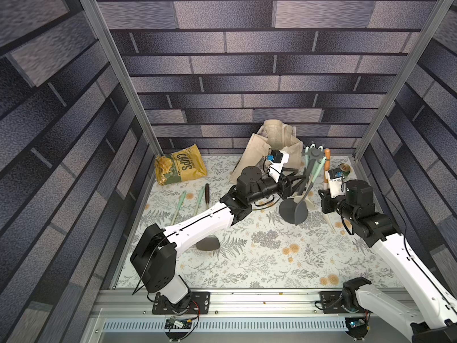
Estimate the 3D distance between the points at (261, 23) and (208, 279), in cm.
99.3
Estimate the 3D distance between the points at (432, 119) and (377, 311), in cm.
68.5
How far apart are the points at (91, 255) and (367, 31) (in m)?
1.310
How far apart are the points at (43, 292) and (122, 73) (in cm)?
80.4
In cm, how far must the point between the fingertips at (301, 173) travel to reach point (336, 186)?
11.7
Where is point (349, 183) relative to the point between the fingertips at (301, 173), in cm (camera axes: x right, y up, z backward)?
11.1, -2.7, 9.9
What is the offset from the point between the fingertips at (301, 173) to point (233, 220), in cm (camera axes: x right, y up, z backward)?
-21.7, -13.2, 10.3
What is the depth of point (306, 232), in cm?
93.0
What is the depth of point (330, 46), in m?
0.830
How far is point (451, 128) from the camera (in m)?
0.687
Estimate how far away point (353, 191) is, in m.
0.564
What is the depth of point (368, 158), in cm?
118.0
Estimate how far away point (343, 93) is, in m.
0.983
